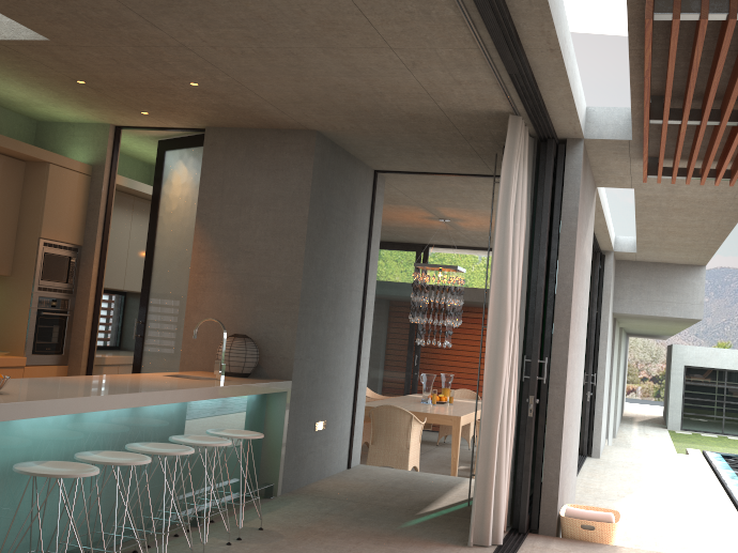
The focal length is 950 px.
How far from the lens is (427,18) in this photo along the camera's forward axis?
4.74 meters

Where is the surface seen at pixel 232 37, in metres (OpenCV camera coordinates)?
(-0.78, -1.37, 5.38)

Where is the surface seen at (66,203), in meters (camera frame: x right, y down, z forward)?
(-2.54, -0.61, 7.98)

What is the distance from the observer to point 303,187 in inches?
304

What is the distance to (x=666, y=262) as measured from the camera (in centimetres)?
1608

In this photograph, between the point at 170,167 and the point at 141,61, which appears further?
the point at 170,167

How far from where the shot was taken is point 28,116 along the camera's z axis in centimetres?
828

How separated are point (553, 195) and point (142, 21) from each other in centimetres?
359

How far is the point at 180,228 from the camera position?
842cm

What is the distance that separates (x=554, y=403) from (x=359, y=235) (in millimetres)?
2865

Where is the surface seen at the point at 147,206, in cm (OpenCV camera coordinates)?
(-227, -71, 969)

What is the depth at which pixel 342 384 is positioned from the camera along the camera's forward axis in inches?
352

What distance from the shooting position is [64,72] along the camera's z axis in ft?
21.6

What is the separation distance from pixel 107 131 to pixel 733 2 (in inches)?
231

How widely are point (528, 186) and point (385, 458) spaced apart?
4.34 m

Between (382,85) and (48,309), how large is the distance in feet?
11.8

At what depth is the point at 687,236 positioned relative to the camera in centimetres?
1240

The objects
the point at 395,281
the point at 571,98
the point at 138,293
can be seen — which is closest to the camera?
the point at 571,98

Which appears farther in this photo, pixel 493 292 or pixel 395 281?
pixel 395 281

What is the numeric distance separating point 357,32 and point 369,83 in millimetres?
1054

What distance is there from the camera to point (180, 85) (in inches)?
261

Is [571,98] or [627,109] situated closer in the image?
[571,98]

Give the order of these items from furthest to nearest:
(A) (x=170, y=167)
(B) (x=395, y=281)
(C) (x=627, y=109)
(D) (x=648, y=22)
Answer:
(B) (x=395, y=281) → (A) (x=170, y=167) → (C) (x=627, y=109) → (D) (x=648, y=22)
